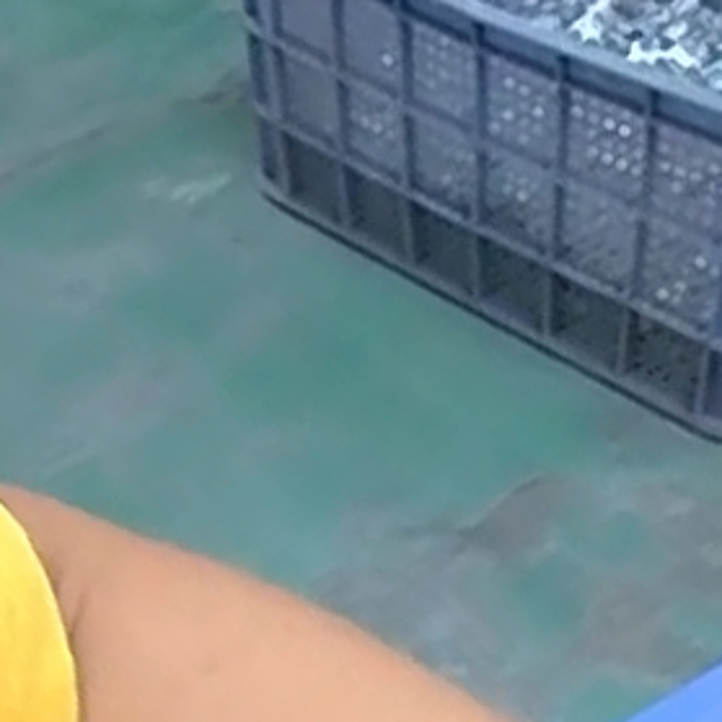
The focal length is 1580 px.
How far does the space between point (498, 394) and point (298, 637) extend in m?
0.963

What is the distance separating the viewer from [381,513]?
1156 mm

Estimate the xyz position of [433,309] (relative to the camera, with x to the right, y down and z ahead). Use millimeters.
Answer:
(60, -42, 1312)

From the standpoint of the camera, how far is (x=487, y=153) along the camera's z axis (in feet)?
3.918

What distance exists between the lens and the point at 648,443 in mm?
1200

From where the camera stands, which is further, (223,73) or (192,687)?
(223,73)

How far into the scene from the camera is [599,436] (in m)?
1.200

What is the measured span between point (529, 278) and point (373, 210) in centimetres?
15.4

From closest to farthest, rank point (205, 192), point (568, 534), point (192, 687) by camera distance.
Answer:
point (192, 687)
point (568, 534)
point (205, 192)

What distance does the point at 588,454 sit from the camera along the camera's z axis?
3.879 feet

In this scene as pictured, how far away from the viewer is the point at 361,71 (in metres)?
1.245

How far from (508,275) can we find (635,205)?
5.99 inches

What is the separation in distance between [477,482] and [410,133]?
0.927 ft

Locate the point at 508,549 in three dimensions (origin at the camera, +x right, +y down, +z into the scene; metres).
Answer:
(0.106, 0.135, 1.126)

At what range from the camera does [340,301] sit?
1316mm

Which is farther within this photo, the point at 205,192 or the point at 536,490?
the point at 205,192

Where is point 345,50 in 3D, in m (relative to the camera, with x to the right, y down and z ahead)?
(-0.012, -0.237, 1.224)

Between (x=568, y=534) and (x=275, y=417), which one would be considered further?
(x=275, y=417)

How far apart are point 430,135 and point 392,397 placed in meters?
0.205

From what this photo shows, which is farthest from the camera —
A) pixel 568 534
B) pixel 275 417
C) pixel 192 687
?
pixel 275 417

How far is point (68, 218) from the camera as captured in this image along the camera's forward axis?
144.6 centimetres

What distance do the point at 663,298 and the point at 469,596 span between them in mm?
263

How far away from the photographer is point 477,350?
1.271 meters
